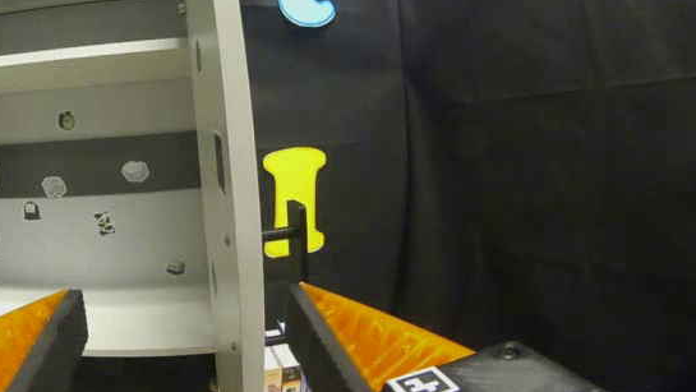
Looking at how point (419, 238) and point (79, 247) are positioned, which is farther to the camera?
point (419, 238)

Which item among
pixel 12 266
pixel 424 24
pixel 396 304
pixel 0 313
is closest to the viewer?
pixel 0 313

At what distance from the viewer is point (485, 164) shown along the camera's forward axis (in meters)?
0.989

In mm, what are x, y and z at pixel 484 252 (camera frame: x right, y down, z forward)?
(363, 173, 1024)

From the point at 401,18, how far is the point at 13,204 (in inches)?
46.20

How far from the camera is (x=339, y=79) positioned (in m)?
1.074

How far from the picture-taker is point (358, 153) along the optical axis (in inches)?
45.00

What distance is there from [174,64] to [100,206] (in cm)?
36.7

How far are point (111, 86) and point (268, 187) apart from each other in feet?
1.626

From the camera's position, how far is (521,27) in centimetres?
79.9

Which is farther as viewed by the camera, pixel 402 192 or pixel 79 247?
pixel 402 192

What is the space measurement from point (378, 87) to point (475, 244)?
1.825ft

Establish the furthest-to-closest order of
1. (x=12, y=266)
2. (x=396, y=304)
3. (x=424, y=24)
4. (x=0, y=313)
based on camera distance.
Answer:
(x=396, y=304) → (x=424, y=24) → (x=12, y=266) → (x=0, y=313)

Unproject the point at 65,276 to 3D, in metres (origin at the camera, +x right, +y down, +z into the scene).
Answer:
(-0.541, 0.218, 0.683)

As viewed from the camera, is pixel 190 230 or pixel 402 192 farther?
pixel 402 192

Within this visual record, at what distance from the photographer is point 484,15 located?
2.889 ft

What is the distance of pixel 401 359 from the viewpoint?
110mm

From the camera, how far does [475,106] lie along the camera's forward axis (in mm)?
982

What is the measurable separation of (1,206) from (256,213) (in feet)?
2.277

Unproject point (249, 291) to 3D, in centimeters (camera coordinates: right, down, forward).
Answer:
(-5.5, 6.7, 24.3)

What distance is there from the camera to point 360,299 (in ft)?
4.099

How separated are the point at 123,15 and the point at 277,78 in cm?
44.9

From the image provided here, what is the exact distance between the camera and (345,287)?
1.212 meters
